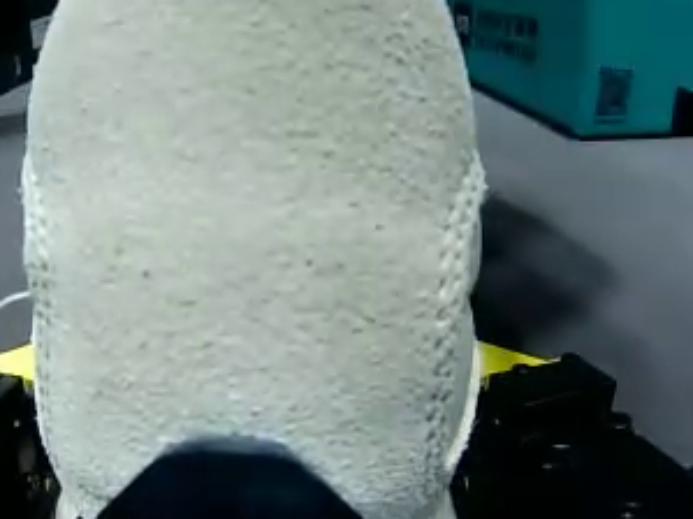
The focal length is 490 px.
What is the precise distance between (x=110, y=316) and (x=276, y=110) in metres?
0.032

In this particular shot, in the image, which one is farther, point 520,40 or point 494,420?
point 520,40

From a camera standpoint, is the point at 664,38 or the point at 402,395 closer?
the point at 402,395

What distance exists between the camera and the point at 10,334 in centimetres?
15.0

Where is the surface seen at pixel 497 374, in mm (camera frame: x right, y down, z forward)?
(29, 22, 89)

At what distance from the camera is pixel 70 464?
0.058 meters

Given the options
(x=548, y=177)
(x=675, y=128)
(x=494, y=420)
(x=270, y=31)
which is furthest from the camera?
(x=675, y=128)

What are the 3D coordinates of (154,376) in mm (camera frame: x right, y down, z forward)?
(-22, 15, 56)

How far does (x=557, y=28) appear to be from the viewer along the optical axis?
36.8 cm

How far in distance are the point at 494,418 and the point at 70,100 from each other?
0.263ft

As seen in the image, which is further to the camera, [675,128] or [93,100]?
[675,128]

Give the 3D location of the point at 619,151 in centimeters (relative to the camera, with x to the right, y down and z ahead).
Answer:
(23.0, -7.5, 35.6)

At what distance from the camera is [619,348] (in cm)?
16.2

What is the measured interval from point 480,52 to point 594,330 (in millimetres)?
442

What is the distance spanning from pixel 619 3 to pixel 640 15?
28 millimetres

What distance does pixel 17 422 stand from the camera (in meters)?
0.069

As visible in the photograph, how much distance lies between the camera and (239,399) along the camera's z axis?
0.056 meters

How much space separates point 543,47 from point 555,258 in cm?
27.2

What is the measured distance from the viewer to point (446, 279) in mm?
61

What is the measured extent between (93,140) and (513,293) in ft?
0.580

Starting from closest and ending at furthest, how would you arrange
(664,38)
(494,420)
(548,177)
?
(494,420)
(548,177)
(664,38)

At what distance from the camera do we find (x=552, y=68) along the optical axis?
390 millimetres

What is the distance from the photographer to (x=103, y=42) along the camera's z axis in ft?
0.157
